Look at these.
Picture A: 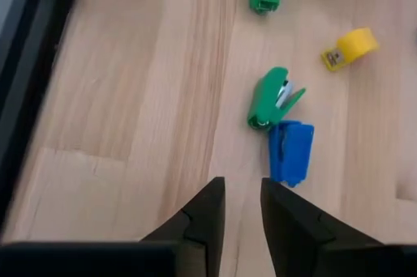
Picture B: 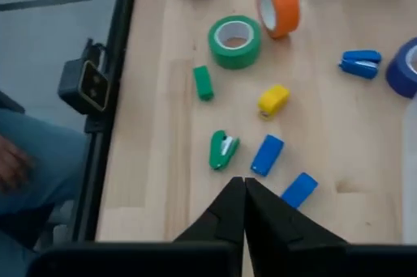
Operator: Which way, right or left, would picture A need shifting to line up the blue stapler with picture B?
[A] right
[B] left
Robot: A
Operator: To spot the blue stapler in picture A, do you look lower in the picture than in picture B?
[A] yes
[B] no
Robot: A
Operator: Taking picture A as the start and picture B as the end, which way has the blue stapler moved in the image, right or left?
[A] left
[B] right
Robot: B
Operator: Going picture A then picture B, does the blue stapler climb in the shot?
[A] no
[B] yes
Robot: B
